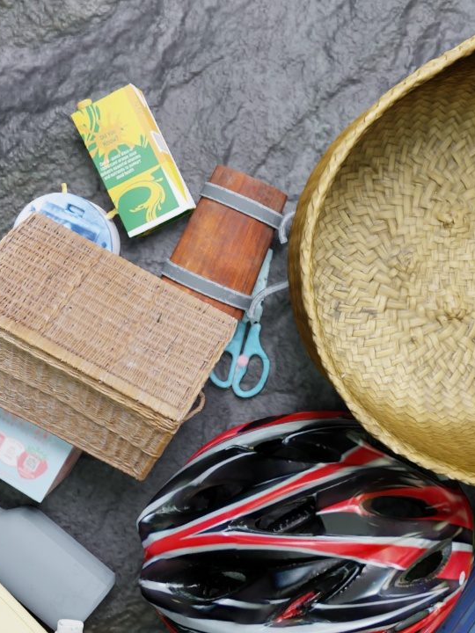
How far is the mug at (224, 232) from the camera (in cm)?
68.2
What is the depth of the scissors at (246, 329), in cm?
72.3
